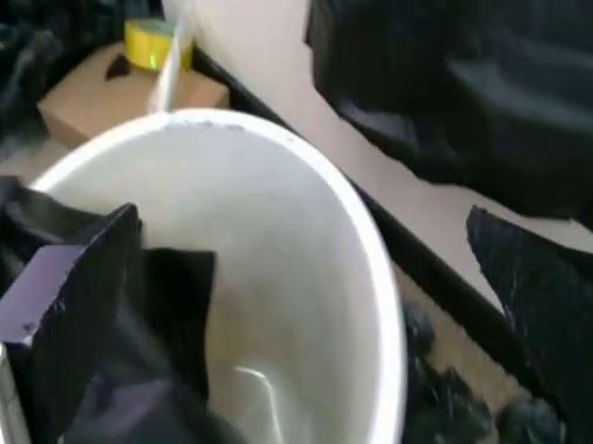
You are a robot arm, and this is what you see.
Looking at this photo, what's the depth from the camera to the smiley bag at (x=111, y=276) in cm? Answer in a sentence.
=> I can't spot any smiley bag.
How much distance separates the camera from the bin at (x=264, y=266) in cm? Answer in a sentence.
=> The bin at (x=264, y=266) sits 34.8 centimetres from the camera.
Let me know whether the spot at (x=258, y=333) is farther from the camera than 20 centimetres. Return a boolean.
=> True
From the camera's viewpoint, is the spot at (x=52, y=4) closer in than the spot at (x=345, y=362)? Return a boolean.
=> False
